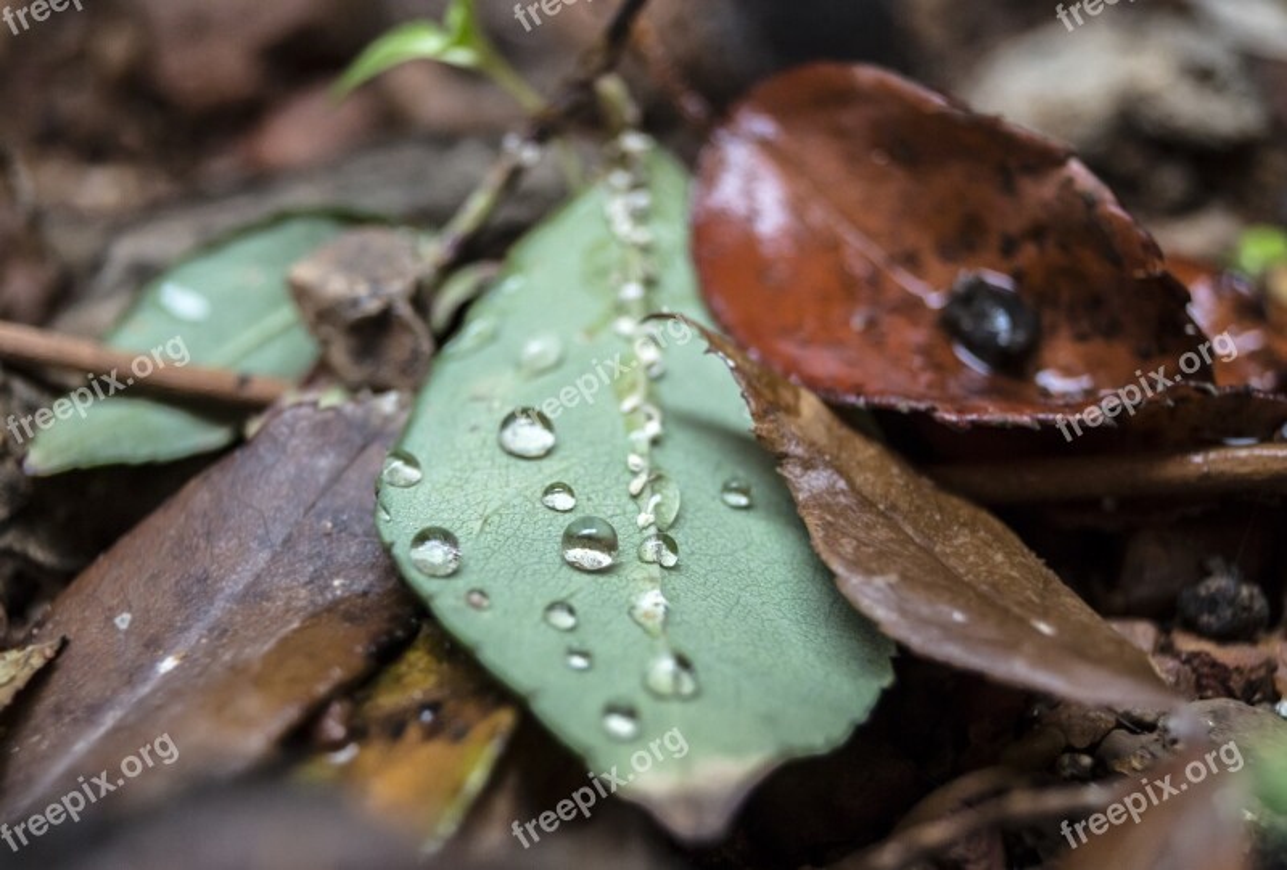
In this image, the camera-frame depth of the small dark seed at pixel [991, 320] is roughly 11.3 cm.
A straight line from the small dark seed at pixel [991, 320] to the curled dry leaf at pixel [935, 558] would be 2.5 cm long.
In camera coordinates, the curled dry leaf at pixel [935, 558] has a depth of 9.5 cm.
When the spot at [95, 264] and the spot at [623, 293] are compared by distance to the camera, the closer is the spot at [623, 293].
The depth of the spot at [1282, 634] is 10.7 cm.
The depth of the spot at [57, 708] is 9.4 cm.
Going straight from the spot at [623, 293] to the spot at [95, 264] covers 5.1 cm.
